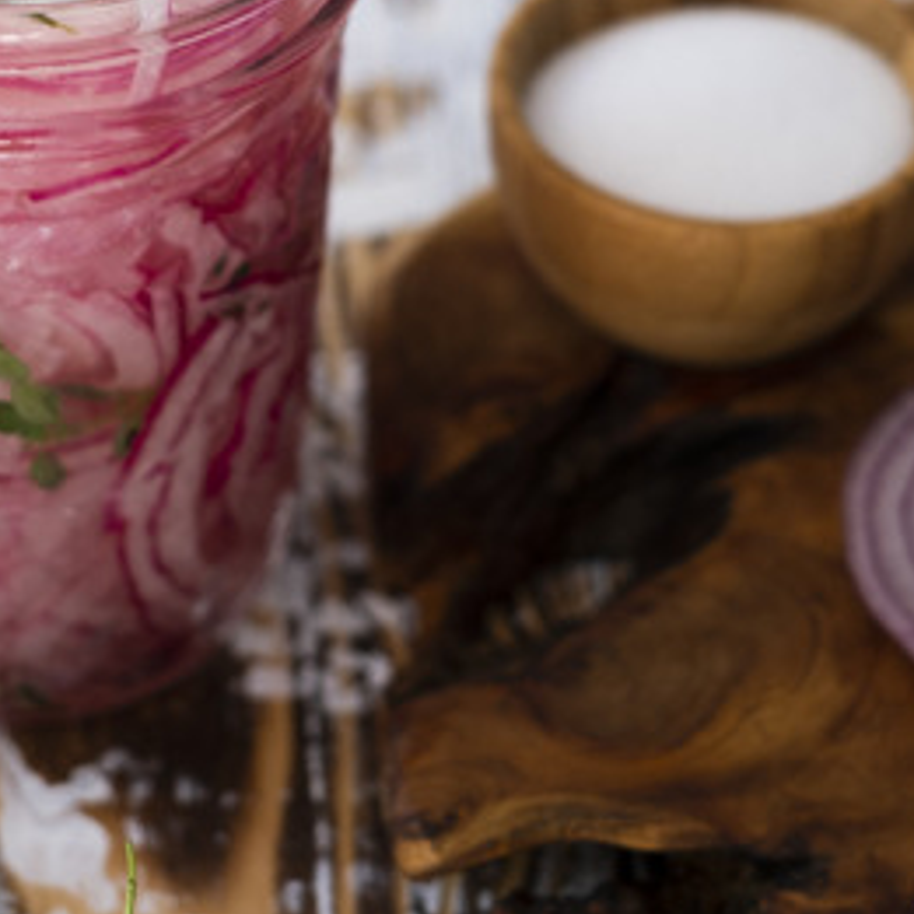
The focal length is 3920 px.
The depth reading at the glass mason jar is 17 in.
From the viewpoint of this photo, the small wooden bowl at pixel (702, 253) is 19 in away.
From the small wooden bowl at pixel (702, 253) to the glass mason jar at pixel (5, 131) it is 4 in.
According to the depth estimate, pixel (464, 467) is 20 in from the camera.
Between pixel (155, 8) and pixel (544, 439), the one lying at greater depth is pixel (544, 439).
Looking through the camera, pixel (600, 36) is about 21 in away.
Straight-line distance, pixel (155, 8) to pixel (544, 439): 5 in.
